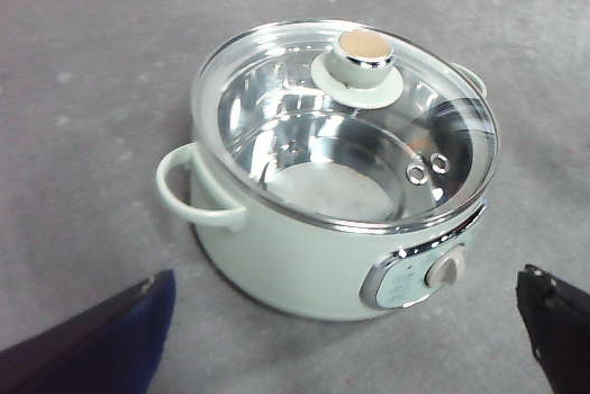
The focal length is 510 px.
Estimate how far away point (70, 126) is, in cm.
52.4
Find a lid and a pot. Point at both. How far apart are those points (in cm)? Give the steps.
Lid: at (346, 126), depth ≈ 48.8 cm
Pot: at (342, 154), depth ≈ 51.2 cm
Offset across the image ≈ 2.6 cm
Depth offset = 51.2 - 48.8 = 2.4 cm
Straight-line distance = √(offset across the image² + depth offset²) = √(2.6² + 2.4²) = 3.5 cm
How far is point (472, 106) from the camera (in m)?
0.441
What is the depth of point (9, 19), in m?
0.622
